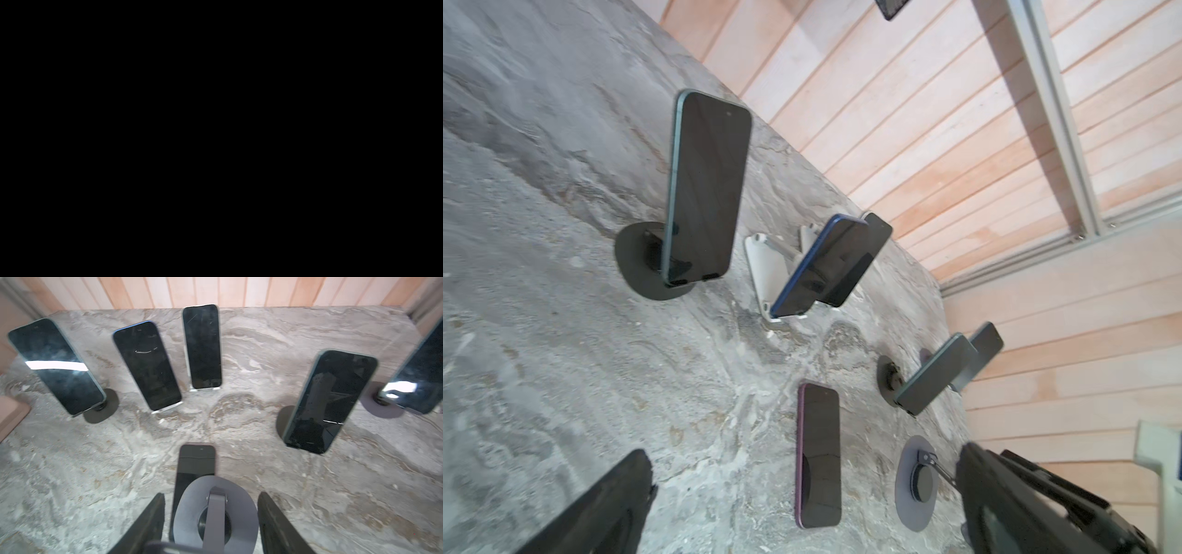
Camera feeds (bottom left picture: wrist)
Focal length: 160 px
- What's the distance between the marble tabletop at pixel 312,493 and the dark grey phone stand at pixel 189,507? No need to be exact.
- 0.22 m
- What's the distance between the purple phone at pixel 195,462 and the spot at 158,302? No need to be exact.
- 0.48 m
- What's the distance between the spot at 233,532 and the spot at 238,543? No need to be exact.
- 0.01 m
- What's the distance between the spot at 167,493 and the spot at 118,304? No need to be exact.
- 0.57 m
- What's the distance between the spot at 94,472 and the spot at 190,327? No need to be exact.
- 0.32 m
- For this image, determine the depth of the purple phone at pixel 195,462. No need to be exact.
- 0.28 m
